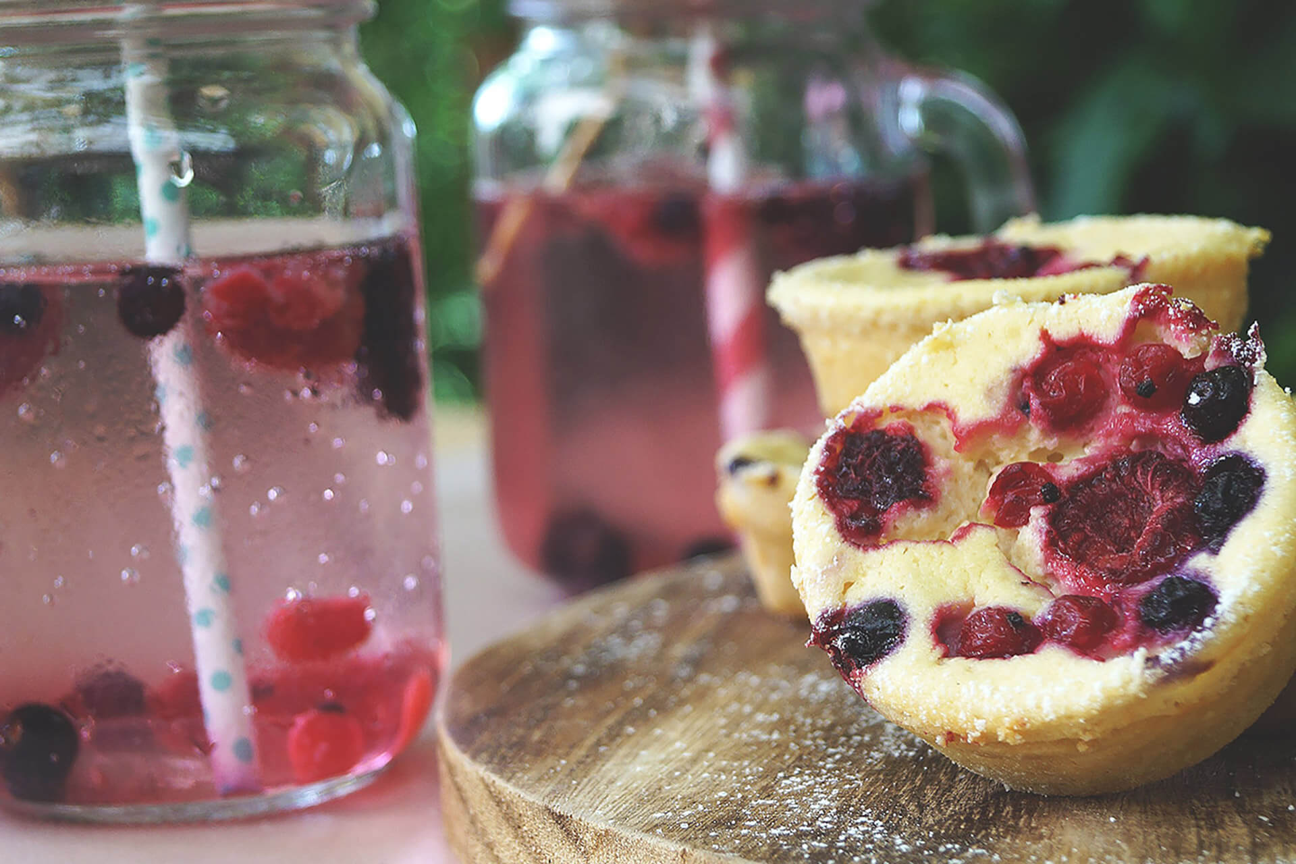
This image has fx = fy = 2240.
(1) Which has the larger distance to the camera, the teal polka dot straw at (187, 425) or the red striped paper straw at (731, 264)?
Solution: red striped paper straw
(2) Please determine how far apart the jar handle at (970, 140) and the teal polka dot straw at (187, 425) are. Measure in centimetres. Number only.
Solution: 17.2
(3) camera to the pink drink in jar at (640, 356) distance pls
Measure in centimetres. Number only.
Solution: 41.4
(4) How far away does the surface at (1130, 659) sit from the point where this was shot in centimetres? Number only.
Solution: 29.1
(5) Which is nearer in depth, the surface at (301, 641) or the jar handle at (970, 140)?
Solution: surface at (301, 641)
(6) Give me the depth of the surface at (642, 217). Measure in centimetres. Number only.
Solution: 40.8
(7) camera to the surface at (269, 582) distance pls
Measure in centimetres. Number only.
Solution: 33.4
